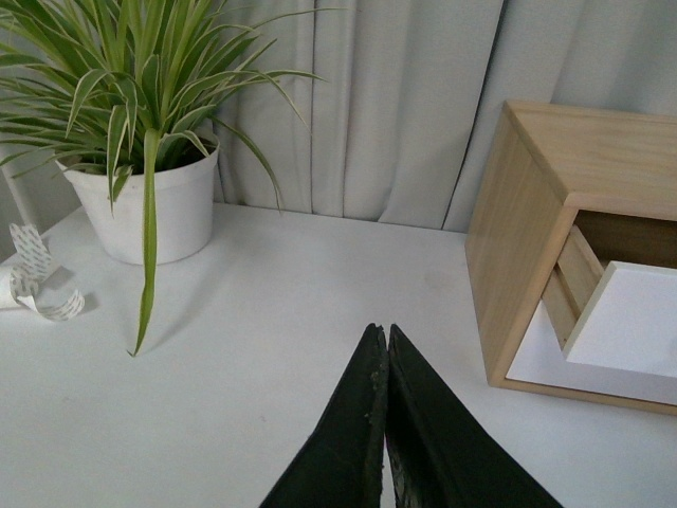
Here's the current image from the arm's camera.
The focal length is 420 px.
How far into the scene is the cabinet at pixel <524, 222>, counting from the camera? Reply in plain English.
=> As far as I can tell, the cabinet at pixel <524, 222> is 37.3 cm from the camera.
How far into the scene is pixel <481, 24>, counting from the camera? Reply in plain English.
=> As far as I can tell, pixel <481, 24> is 46.2 cm from the camera.
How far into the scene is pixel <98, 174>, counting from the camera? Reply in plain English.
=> As far as I can tell, pixel <98, 174> is 45.1 cm from the camera.
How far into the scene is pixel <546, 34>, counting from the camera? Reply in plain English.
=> As far as I can tell, pixel <546, 34> is 46.1 cm from the camera.
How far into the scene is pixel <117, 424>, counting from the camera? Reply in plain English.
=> As far as I can tell, pixel <117, 424> is 35.7 cm from the camera.
